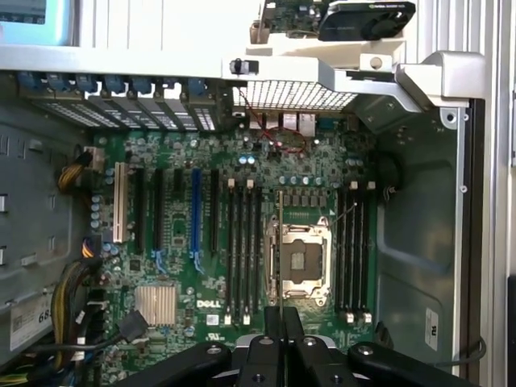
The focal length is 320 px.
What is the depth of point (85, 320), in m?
0.32
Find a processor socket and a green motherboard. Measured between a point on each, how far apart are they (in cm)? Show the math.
Processor socket: at (305, 257), depth: about 36.2 cm
Green motherboard: at (190, 260), depth: about 35.6 cm
Difference across the image: about 12.9 cm
Depth difference = 36.2 - 35.6 = 0.6 cm
Total distance = sqrt(difference across the image^2 + depth difference^2) = sqrt(12.9^2 + 0.6^2) = 12.9 cm
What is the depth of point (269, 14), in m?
0.32
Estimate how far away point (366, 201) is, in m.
0.36
